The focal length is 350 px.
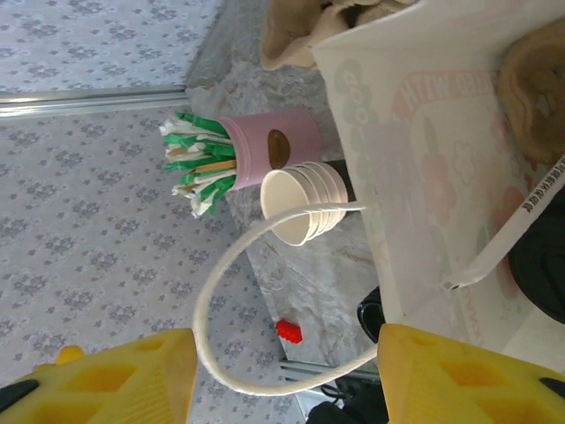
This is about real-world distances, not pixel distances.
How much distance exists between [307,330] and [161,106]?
2.132ft

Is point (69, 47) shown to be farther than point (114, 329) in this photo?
No

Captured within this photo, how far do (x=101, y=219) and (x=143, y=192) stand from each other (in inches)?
4.27

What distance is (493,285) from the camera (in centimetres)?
24.1

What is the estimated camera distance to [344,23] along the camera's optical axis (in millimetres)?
288

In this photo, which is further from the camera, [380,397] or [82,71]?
[82,71]

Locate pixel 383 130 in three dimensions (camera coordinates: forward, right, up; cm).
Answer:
(17.6, 5.1, 4.2)

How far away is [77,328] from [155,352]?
710mm

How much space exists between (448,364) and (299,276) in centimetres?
62.1

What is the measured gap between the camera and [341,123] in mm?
158

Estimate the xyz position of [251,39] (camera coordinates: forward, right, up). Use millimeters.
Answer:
(607, -58, 306)

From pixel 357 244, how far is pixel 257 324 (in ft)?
1.390

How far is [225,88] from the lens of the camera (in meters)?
0.712

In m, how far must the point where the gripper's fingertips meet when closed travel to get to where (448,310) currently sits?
0.146

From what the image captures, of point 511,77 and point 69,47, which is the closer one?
point 511,77

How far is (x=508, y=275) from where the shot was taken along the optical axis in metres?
0.256

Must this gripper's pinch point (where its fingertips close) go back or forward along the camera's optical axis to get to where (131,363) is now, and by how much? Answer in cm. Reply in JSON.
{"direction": "back", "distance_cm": 2.2}

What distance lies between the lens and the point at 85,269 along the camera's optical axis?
68.8 centimetres

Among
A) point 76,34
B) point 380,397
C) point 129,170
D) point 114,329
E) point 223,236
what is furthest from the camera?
point 223,236

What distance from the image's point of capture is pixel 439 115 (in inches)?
8.51

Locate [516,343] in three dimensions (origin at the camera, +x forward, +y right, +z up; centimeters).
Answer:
(24.9, 17.0, -9.5)

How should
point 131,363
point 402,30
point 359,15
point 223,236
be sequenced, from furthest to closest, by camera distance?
point 223,236
point 359,15
point 402,30
point 131,363

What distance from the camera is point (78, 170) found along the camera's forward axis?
2.401 ft

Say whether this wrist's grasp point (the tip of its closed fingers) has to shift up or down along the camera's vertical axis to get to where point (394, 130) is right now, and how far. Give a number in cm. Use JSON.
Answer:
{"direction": "up", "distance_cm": 7.9}

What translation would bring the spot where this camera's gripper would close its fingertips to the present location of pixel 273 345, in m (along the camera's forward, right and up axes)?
(0.762, -0.027, -0.296)

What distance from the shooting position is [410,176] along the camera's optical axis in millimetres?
189

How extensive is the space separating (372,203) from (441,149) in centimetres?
8.5
